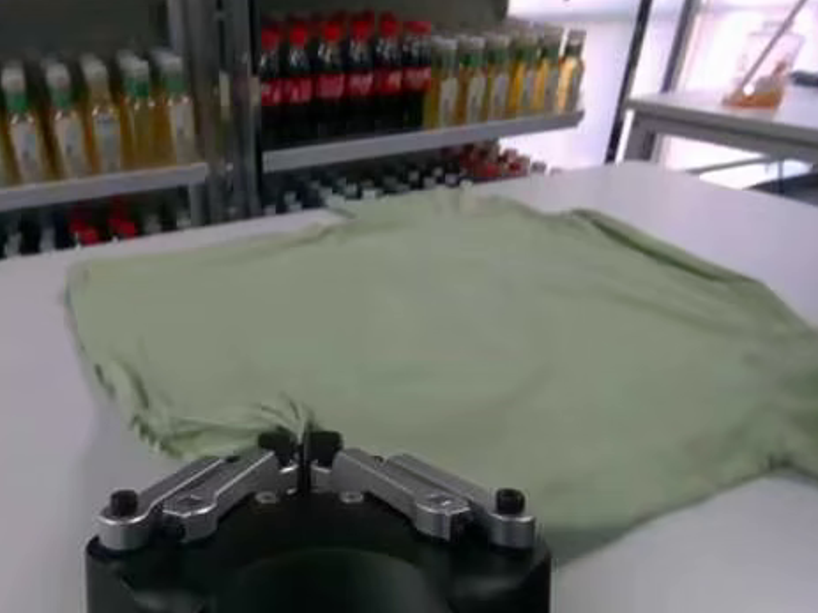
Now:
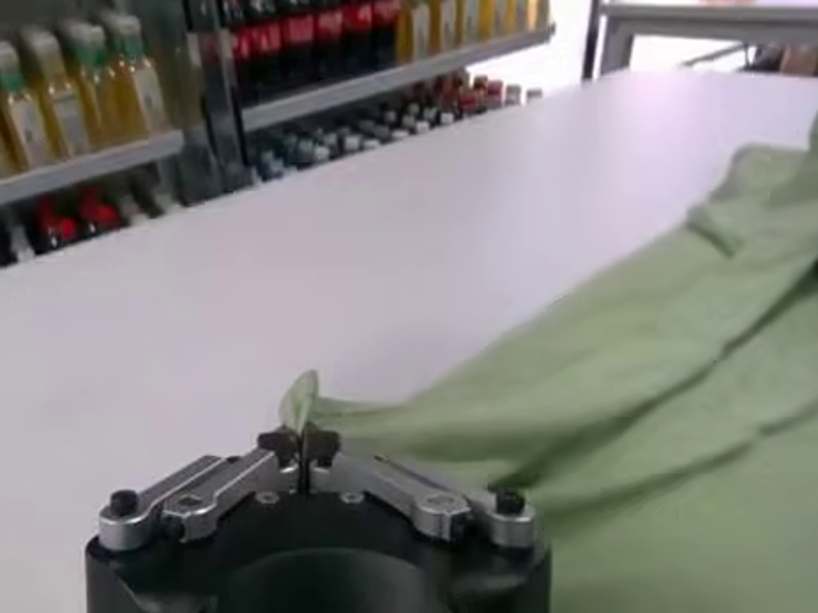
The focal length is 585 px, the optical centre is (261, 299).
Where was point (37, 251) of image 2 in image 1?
[61, 252]
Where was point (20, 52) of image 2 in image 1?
[73, 75]
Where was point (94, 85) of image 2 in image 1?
[134, 113]
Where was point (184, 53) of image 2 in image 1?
[218, 95]
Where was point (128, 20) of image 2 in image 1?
[174, 59]
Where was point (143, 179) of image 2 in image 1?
[172, 202]
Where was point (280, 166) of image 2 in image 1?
[298, 207]
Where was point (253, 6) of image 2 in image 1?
[289, 60]
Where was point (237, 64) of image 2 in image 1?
[265, 110]
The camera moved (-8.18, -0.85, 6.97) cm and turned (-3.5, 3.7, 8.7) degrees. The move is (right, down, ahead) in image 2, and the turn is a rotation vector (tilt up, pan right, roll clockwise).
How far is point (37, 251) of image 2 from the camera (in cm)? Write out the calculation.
Match in image 1: (61, 252)
Lens distortion: small
With the camera's turn undone = (61, 252) rotated by (3.5, -3.7, -8.7) degrees = (9, 249)
Parallax in x = 9 - 37 = -28 px
Pixels from centre = 9 - 261 = -252 px
Depth = (focal length * move right - pixels from centre * move ahead) / parallax = (585 * (-8.18) - (-252) * 6.97) / (-28) = (-4785.3 - (-1756.44)) / (-28) = -3028.86 / (-28) = 108.2 cm
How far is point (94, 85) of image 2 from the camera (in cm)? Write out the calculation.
Match in image 1: (134, 113)
Lens distortion: small
With the camera's turn undone = (134, 113) rotated by (3.5, -3.7, -8.7) degrees = (60, 95)
Parallax in x = 60 - 94 = -34 px
Pixels from centre = 60 - 261 = -201 px
Depth = (focal length * move right - pixels from centre * move ahead) / parallax = (585 * (-8.18) - (-201) * 6.97) / (-34) = (-4785.3 - (-1400.97)) / (-34) = -3384.33 / (-34) = 99.5 cm
